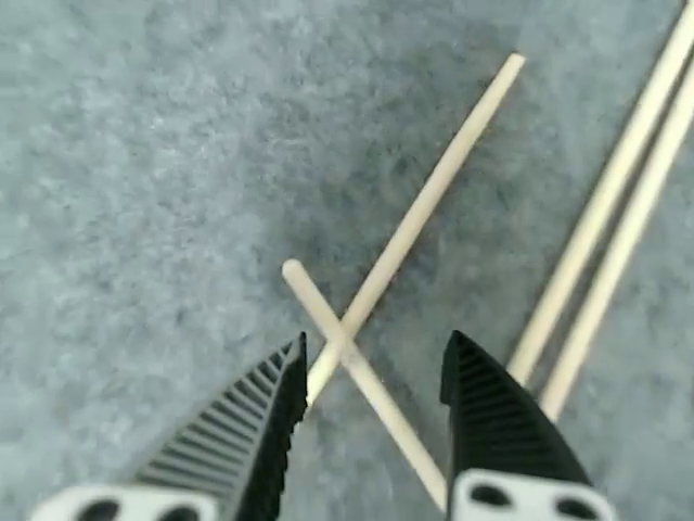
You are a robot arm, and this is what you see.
> Depth estimate for the point at x=461, y=255, please.
That's 14.5 cm.
> What's the camera depth reading for the point at x=196, y=371?
Estimated at 14.9 cm.
> what's the real distance the point at x=675, y=165 to the point at x=196, y=371
It's about 15.4 cm.
> Tell me the distance between the camera and the point at x=36, y=364.
14.9 cm, roughly.
> Estimate how far the point at x=189, y=215 lies from the point at x=36, y=364 in the physical scene.
Estimated: 6.5 cm.
> If you measured straight from the point at x=461, y=255 to the point at x=635, y=373 with a ruler, what would you get?
That's roughly 6.3 cm.
